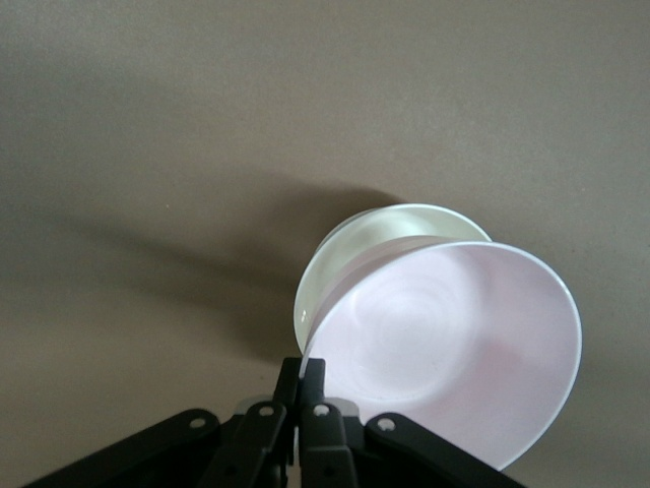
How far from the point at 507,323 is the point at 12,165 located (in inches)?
10.19

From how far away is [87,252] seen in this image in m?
0.216

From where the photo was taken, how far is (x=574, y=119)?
0.774ft

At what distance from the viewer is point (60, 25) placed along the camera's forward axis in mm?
186

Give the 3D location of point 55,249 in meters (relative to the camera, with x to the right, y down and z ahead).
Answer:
(-0.149, 0.001, 0.214)

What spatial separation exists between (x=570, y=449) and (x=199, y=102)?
0.367m

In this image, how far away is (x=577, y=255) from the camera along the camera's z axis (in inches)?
10.34

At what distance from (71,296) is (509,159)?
0.268 meters

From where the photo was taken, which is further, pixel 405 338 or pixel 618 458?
pixel 618 458

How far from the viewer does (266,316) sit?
0.793 feet

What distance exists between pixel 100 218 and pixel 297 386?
14.9 cm

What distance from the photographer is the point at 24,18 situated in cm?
18.4

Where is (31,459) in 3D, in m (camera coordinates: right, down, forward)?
(-0.185, 0.131, 0.245)

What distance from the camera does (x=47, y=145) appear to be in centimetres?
19.9

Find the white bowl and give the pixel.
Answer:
(343,256)

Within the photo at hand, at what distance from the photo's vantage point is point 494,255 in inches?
6.70

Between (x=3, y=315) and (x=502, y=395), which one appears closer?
(x=502, y=395)

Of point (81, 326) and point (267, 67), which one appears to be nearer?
point (267, 67)
